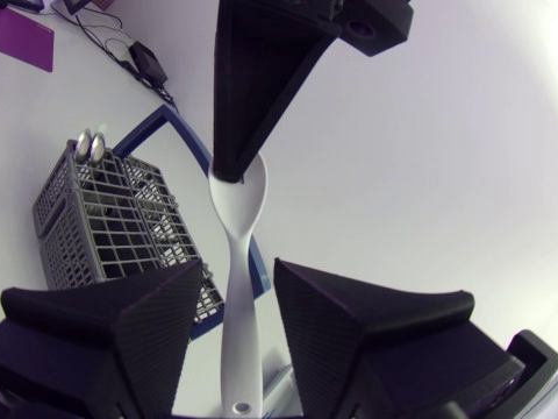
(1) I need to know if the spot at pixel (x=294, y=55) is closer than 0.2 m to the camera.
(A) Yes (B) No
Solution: (A)
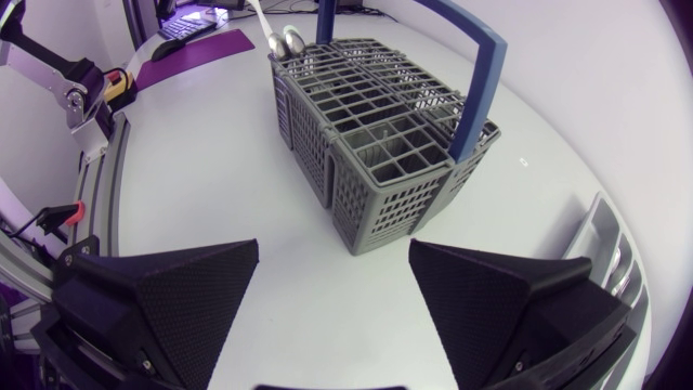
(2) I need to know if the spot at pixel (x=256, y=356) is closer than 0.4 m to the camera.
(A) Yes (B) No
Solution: (A)
